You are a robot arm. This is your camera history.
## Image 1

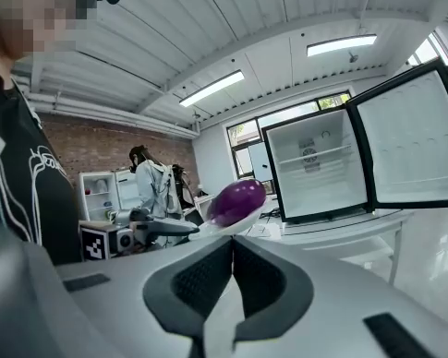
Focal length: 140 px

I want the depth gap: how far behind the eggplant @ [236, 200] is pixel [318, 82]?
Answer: 224 centimeters.
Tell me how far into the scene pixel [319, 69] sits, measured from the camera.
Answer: 204 centimeters.
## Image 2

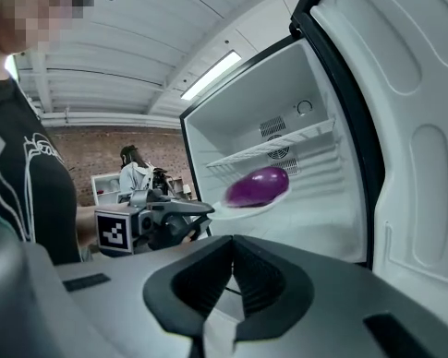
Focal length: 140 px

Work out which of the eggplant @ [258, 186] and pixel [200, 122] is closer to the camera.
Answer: The eggplant @ [258, 186].
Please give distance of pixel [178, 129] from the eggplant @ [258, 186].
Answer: 359 centimeters.
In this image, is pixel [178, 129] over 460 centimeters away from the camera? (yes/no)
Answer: No.
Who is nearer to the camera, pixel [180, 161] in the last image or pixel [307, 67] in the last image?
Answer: Pixel [307, 67] in the last image.
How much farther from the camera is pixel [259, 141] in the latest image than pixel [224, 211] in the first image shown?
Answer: 30 centimeters.
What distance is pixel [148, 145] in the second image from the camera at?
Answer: 273 centimeters.
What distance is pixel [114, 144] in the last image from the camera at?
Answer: 222 centimeters.
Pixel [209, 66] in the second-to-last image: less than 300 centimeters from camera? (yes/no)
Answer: Yes.
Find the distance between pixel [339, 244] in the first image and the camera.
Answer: 40 centimeters.
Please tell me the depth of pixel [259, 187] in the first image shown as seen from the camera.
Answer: 16 centimeters.
